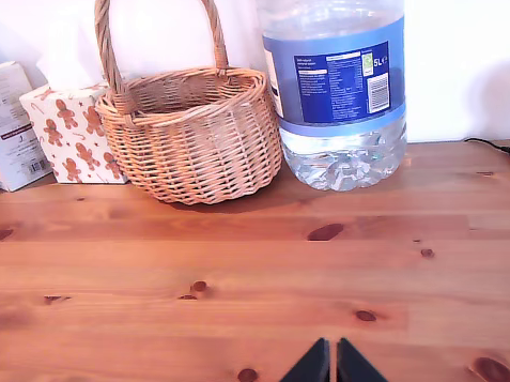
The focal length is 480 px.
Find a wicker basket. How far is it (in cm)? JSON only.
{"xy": [192, 134], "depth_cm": 51.9}
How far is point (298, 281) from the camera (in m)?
0.45
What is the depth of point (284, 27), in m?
0.48
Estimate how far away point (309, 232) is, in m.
0.52
